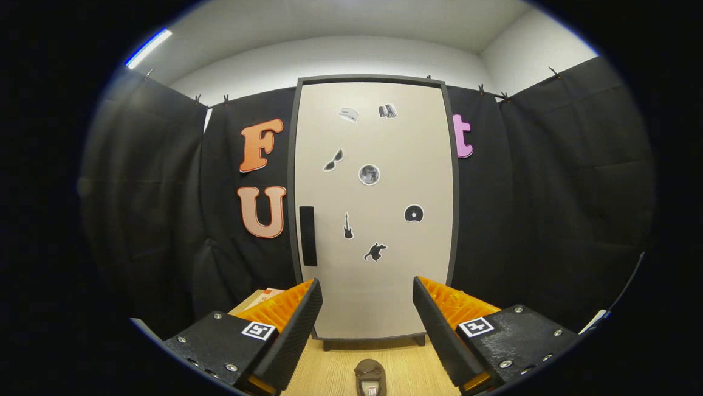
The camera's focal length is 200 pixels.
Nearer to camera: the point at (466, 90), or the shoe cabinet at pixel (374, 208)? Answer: The shoe cabinet at pixel (374, 208).
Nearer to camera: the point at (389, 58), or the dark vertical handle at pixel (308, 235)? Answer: The dark vertical handle at pixel (308, 235).
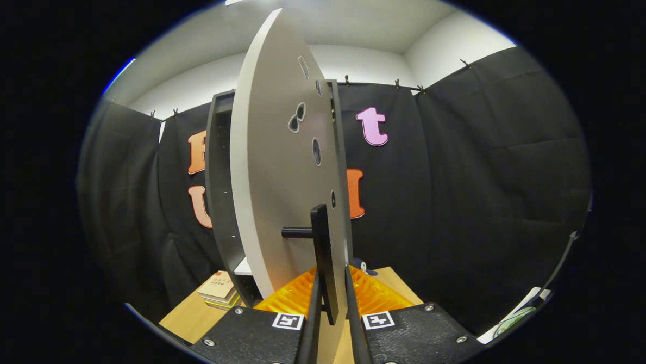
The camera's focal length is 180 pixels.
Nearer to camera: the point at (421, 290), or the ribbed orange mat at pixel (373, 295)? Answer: The ribbed orange mat at pixel (373, 295).
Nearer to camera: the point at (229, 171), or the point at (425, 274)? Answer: The point at (229, 171).
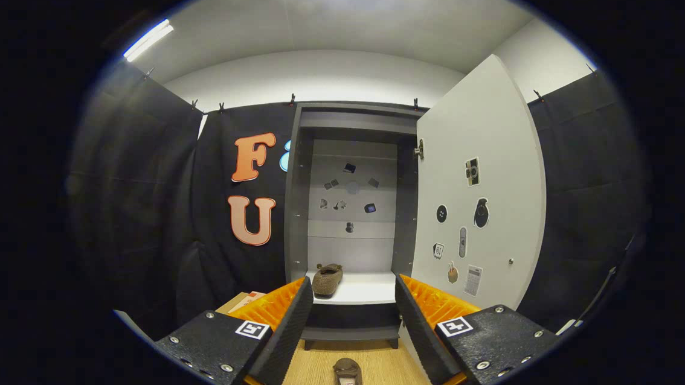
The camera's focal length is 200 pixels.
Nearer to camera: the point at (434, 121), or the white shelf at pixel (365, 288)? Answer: The point at (434, 121).
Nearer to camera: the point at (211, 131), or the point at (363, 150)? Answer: The point at (363, 150).
